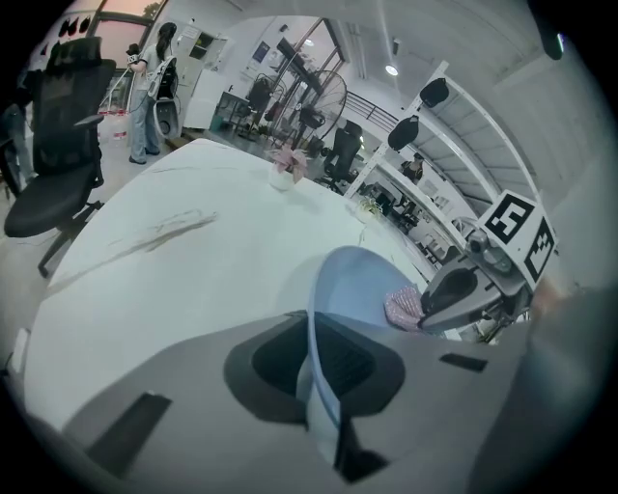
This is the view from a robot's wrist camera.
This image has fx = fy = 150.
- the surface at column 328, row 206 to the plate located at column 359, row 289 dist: 9.8 in.
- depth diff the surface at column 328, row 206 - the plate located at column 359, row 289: 7.4 in.
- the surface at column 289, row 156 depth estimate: 9.7 in.
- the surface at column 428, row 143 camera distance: 33.0 in.
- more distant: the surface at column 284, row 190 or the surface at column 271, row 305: The surface at column 284, row 190.
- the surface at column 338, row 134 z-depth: 68.6 in.
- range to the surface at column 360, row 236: 13.5 in.
